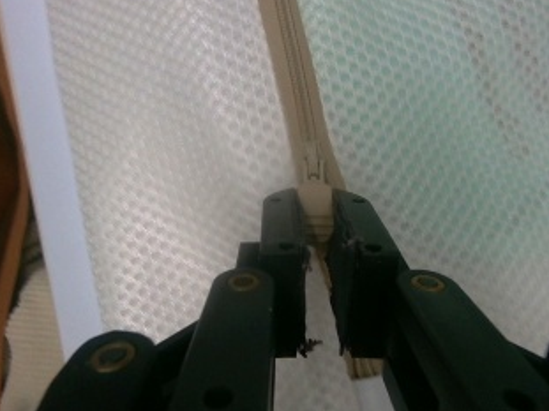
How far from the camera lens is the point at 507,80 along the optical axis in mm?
143

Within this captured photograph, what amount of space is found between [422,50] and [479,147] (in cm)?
4.2

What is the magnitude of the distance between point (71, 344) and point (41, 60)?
10.4 centimetres

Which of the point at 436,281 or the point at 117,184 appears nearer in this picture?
the point at 436,281

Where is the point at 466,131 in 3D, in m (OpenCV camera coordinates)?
(0.071, -0.027, 0.141)

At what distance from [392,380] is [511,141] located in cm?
11.0

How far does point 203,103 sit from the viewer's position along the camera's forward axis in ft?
0.458

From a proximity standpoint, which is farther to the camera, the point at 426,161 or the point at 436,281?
the point at 426,161

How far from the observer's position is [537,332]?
5.27 inches

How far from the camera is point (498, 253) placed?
0.136m

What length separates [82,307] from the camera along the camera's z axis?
0.132 meters

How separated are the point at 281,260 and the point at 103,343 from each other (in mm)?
35

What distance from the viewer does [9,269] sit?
202 millimetres

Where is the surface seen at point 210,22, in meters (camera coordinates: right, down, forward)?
(-0.024, -0.068, 0.142)

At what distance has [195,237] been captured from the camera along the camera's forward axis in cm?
13.5

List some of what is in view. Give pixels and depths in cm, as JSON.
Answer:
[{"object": "zipper tape", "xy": [290, 66], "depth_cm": 12.5}]

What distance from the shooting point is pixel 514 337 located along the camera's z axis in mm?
134
